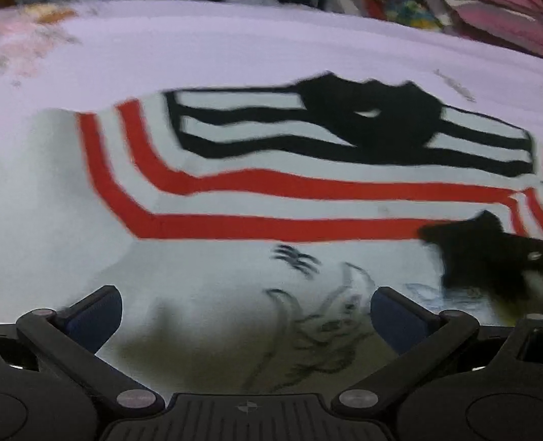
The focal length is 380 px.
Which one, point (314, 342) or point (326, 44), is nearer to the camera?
point (314, 342)

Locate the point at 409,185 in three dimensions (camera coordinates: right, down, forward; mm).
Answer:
(113, -27, 292)

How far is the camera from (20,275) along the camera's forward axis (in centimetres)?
20.7

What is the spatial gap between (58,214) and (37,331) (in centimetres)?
18.6

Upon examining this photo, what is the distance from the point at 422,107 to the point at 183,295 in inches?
11.42

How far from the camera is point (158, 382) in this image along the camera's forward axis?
187mm

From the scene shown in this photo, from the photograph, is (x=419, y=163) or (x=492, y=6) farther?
(x=492, y=6)

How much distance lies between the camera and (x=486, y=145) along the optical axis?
334 mm

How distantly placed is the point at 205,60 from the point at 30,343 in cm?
34.7

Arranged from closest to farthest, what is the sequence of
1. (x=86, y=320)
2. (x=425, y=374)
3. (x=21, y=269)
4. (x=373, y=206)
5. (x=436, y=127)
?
(x=425, y=374), (x=86, y=320), (x=21, y=269), (x=373, y=206), (x=436, y=127)

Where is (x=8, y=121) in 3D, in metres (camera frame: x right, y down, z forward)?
(-0.247, -0.091, 0.285)

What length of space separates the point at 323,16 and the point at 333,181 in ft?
0.981

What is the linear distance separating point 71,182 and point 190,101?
0.124 m

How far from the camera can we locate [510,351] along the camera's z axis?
0.072 metres

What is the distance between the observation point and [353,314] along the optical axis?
22.6 cm

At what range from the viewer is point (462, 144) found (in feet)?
1.087

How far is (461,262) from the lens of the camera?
0.251 m

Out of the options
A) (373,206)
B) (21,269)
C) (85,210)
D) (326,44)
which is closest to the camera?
(21,269)

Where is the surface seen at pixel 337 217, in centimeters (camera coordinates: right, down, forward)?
(4.7, -0.2, 26.5)

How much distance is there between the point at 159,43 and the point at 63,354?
384 mm

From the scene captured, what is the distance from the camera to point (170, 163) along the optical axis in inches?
10.72

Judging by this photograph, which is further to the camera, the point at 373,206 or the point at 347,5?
the point at 347,5

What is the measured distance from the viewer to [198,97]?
317mm
